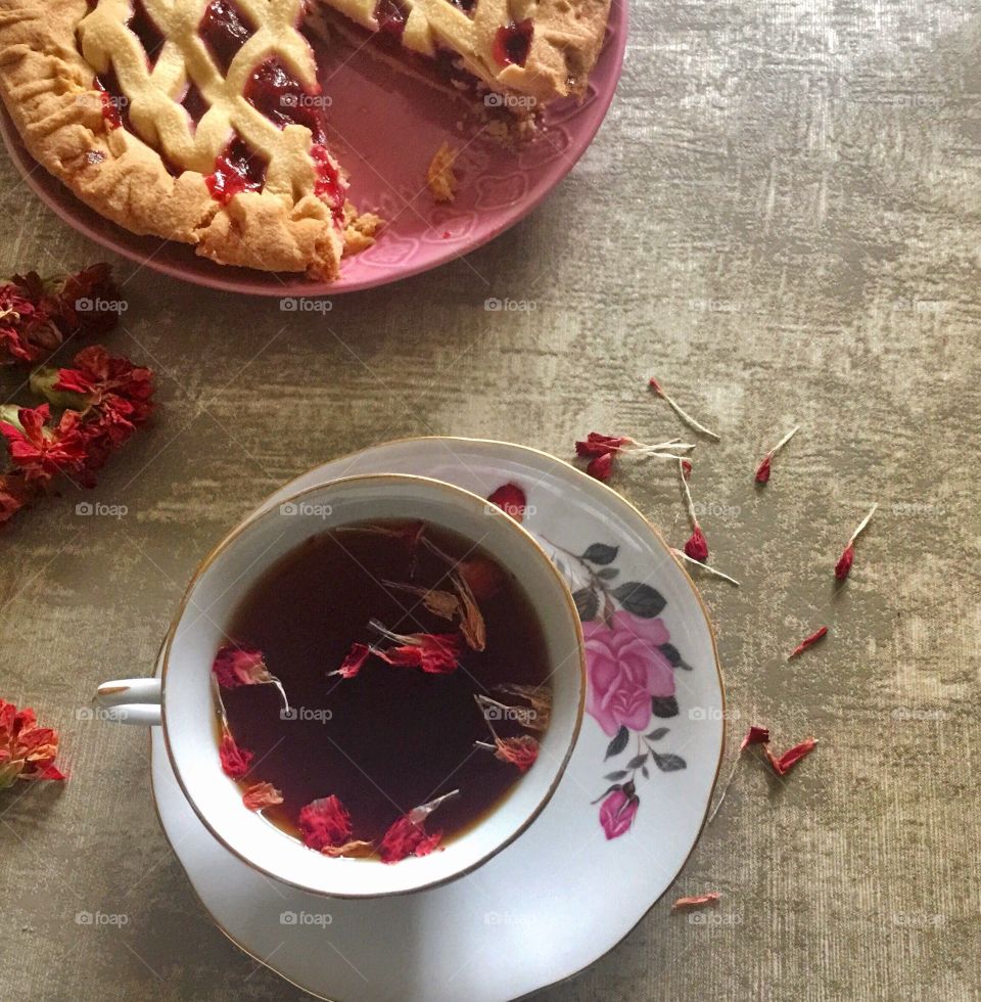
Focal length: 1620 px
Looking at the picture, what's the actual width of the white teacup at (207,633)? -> Probably around 9.0 centimeters.
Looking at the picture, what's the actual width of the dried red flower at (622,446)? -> Probably around 1.1 centimeters.
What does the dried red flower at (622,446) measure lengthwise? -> It measures roughly 2.9 centimeters.
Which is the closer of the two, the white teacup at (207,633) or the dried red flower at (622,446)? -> The white teacup.
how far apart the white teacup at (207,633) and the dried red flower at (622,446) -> Best guess: 11.8 centimeters.
